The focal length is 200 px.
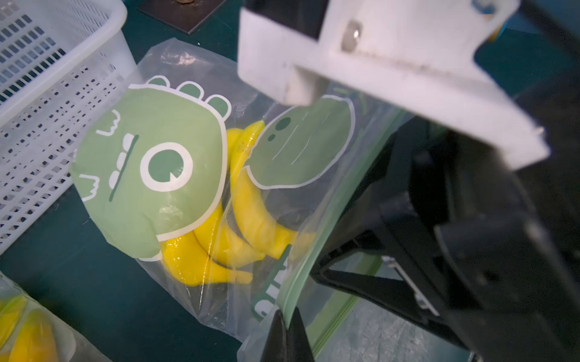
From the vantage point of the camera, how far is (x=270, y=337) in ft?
0.24

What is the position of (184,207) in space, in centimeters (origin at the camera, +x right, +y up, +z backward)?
(-8.4, -1.4, -16.7)

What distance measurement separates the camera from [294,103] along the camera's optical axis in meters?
0.07

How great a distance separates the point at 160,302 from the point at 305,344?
0.640ft

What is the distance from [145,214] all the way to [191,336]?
117mm

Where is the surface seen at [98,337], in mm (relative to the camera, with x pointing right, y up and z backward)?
(-182, -134, -195)

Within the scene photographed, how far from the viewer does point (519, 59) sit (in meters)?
0.26

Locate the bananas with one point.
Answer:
[251,212]

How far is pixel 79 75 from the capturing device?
0.662ft

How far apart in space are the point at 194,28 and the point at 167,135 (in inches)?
10.34

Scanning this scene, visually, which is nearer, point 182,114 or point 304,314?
point 304,314

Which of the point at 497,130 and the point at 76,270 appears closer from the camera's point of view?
the point at 497,130

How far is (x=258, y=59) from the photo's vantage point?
6.8cm

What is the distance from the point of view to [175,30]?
334mm

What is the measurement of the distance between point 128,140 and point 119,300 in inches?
5.99

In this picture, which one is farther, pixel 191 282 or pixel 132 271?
pixel 132 271

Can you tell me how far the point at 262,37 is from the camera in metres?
0.06

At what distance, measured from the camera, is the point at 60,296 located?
0.687 ft
